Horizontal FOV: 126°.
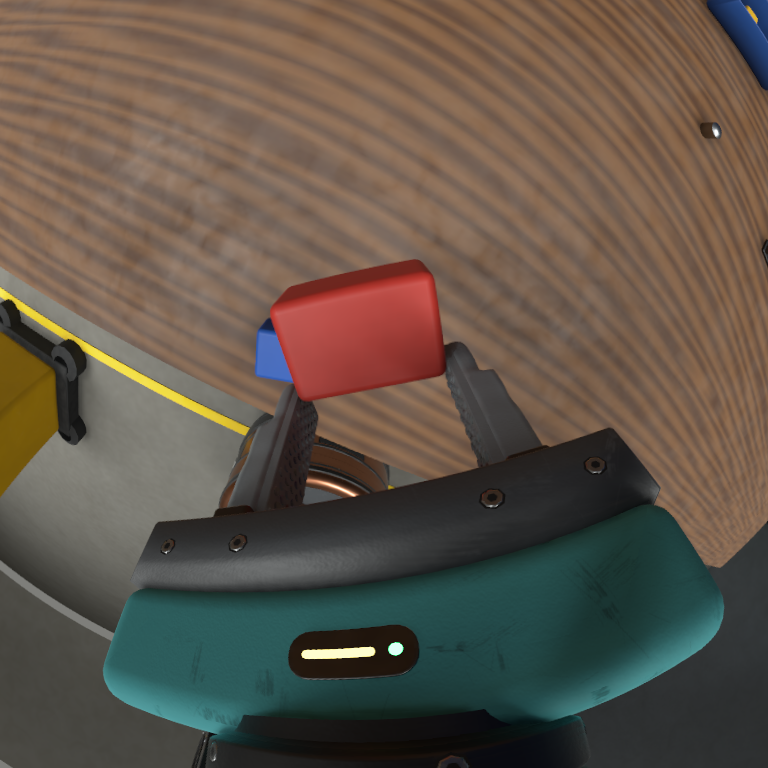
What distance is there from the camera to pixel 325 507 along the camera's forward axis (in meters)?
0.066

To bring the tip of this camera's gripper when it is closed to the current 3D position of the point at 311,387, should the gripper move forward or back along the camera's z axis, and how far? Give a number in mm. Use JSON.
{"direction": "back", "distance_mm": 21}

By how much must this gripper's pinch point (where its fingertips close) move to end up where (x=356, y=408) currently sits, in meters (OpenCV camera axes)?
(-0.022, 0.023, 0.169)

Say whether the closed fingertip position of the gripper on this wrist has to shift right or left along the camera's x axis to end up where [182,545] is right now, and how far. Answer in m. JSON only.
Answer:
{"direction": "left", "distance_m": 0.042}

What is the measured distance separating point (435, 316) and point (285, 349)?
0.181 ft

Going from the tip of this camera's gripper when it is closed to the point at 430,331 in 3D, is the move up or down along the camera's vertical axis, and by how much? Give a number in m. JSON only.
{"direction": "up", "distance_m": 0.018}

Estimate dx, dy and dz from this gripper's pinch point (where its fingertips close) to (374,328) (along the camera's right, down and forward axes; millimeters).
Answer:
(0, -19, -32)

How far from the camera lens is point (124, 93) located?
0.526 feet

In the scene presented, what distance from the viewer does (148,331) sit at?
0.272 m

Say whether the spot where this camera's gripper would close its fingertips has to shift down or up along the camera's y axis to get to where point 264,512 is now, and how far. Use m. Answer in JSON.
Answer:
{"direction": "down", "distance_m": 0.028}

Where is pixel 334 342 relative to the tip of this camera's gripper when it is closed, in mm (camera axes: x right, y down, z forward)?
(-14, -14, -30)

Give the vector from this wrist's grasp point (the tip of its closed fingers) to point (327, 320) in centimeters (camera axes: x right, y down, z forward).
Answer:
(-1.6, -2.1, -3.4)

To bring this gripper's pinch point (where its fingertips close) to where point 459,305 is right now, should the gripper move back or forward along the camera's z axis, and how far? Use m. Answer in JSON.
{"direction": "forward", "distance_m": 0.123}

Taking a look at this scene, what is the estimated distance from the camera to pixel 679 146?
19.2 centimetres

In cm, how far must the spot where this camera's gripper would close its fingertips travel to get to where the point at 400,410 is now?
17.4

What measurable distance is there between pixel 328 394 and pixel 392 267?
0.180ft

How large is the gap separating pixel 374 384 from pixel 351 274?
0.145 feet

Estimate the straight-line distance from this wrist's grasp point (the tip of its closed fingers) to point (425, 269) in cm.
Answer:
5.6

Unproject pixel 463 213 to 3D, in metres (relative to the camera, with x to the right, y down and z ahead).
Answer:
(0.060, -0.130, 0.239)

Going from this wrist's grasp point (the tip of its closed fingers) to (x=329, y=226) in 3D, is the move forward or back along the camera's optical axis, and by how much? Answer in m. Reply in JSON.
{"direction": "forward", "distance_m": 0.088}
